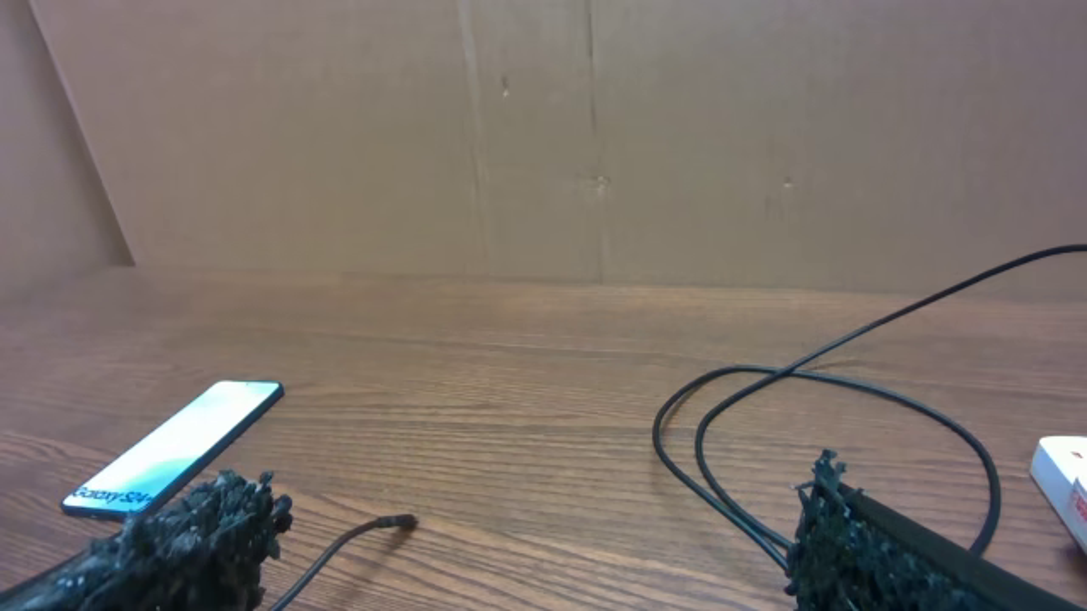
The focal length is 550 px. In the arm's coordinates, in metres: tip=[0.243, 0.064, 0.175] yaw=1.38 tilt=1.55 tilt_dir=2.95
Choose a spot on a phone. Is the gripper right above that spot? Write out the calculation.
Phone: at (129, 489)
Where the gripper would land: below the image
Error right in the image ≈ -0.314 m
Error up in the image ≈ 0.223 m
Image right, in the arm's axes = (cos(yaw), sin(yaw)) = (cos(1.38), sin(1.38)) = (0.190, 0.982)
Image up, in the arm's axes = (-sin(yaw), cos(yaw)) = (-0.982, 0.190)
Move = error right × image right + error up × image up = -0.314 × (0.190, 0.982) + 0.223 × (-0.982, 0.190) = (-0.279, -0.266) m
Goal = tip + move = (0.243, 0.064) + (-0.279, -0.266) = (-0.036, -0.202) m
Distance to move = √((-0.279)² + (-0.266)²) = 0.385 m
Lined up (within 0.02 m)? 0.385 ≥ 0.02, so no
